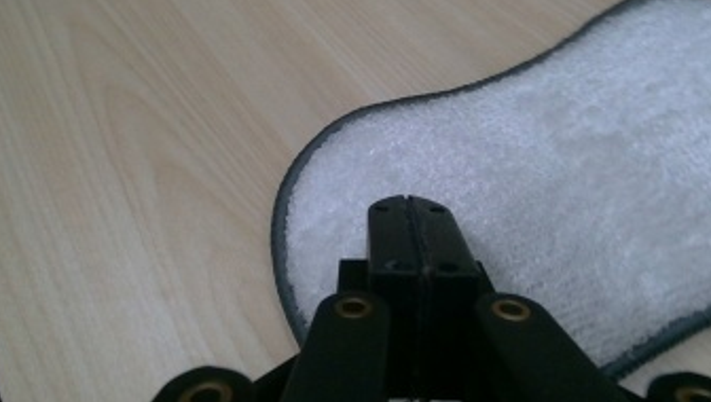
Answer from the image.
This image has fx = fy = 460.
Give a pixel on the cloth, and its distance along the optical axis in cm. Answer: (x=612, y=168), 13.7 cm
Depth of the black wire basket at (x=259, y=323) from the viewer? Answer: Not visible.
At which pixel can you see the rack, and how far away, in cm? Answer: Not visible.
